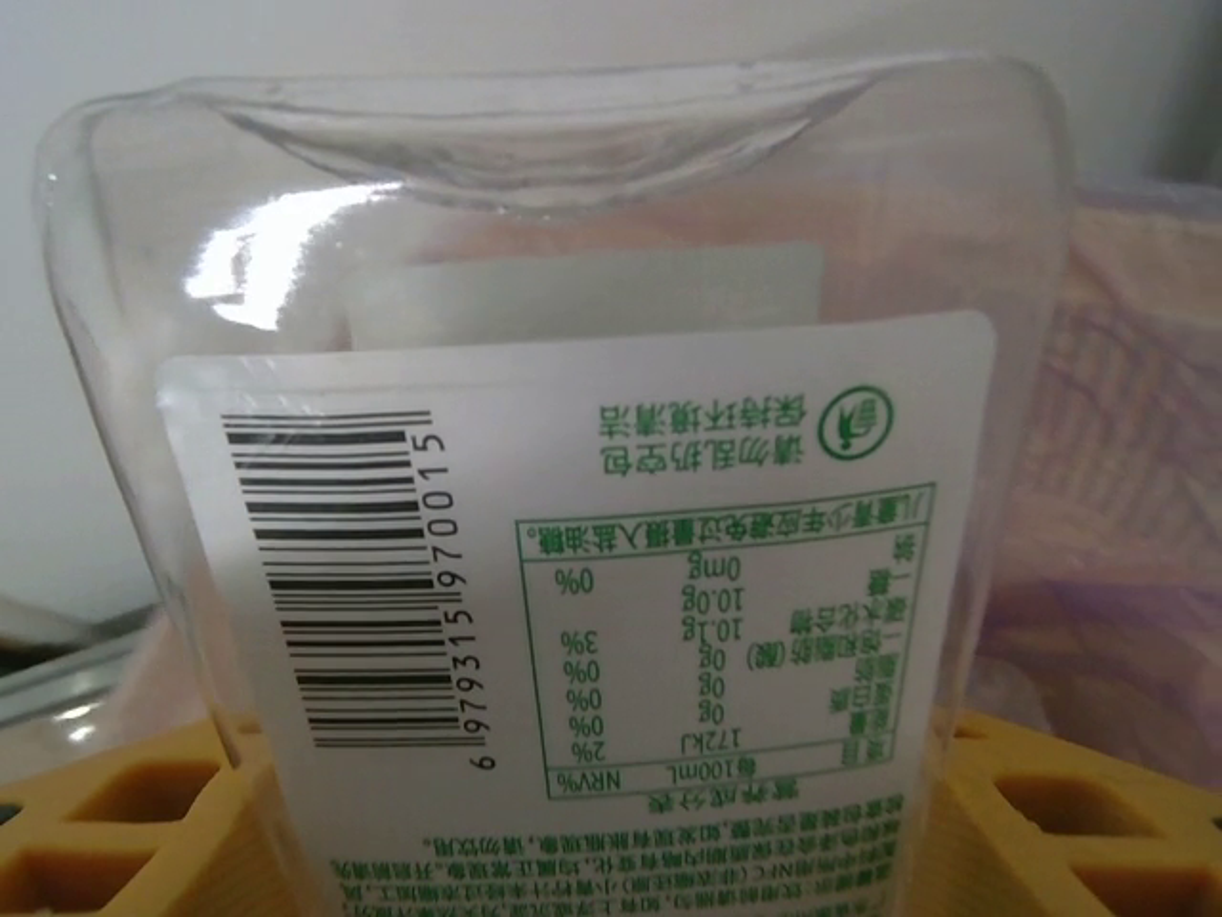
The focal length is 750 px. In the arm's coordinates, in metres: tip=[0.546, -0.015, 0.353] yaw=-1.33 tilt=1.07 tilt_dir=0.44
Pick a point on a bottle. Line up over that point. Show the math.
Bottle: pixel (573, 574)
Where the gripper would land: (612, 725)
Offset right in the image ≈ 0.013 m, after correcting for the viewing angle (in raw pixels, the point is left of the landing spot)
Offset up in the image ≈ 0.000 m
Image right, in the arm's axes = (cos(yaw), sin(yaw)) = (cos(-1.33), sin(-1.33)) = (0.238, -0.971)
Image up, in the arm's axes = (-sin(yaw), cos(yaw)) = (0.971, 0.238)
Move = offset right · image right + offset up · image up = 0.013 · (0.238, -0.971) + 0.000 · (0.971, 0.238) = (0.003, -0.013) m
Goal = tip + move = (0.546, -0.015) + (0.003, -0.013) = (0.549, -0.028) m
Distance to move = √(0.003² + (-0.013)²) = 0.013 m
Lined up before moving (within 0.02 m)? 0.013 < 0.02, so yes
